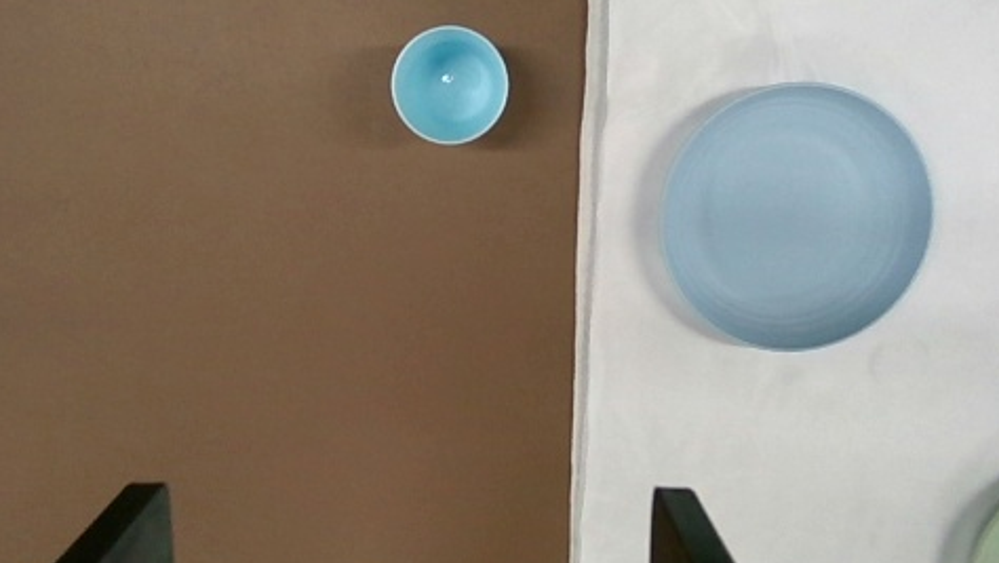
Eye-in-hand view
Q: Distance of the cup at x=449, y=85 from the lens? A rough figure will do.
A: 0.59m
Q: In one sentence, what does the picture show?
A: The picture shows an overhead view of a small turquoise cup on a brown surface beside a blue plate on a white cloth, with dark gripper fingers at the bottom edge.
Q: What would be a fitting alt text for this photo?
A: A small turquoise cup and a round blue plate seen from above on a brown and white surface.
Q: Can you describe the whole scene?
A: Seen from above, a small turquoise cup sits on a brown surface at the left, while a round grey-blue plate rests on a white cloth at the right. Part of a pale green object shows at the lower right edge. Two dark gripper fingers reach in from the bottom of the view.
